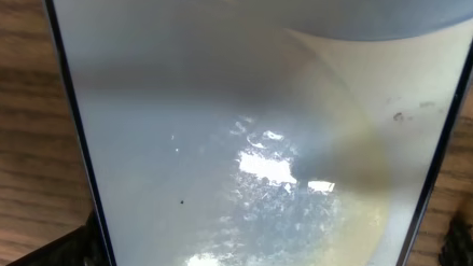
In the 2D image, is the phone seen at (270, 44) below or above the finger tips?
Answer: above
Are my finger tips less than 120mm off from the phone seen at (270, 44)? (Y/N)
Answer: Y
